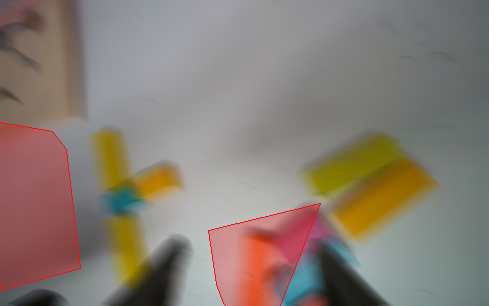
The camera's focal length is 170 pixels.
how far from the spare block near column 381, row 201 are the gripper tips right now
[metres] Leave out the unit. 0.156
